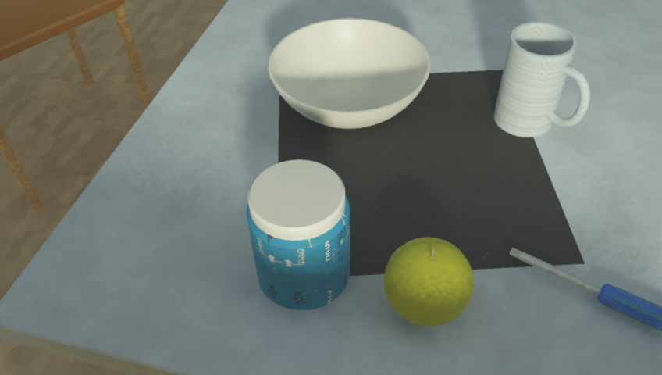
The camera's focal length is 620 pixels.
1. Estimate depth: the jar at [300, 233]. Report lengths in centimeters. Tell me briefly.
The jar at [300, 233] appears at a camera distance of 46.9 centimeters.
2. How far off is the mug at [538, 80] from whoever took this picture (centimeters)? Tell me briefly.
The camera sees the mug at [538, 80] at a depth of 64.0 centimeters.
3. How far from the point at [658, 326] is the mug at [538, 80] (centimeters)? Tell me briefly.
Between the mug at [538, 80] and the point at [658, 326], the distance is 26.4 centimeters.
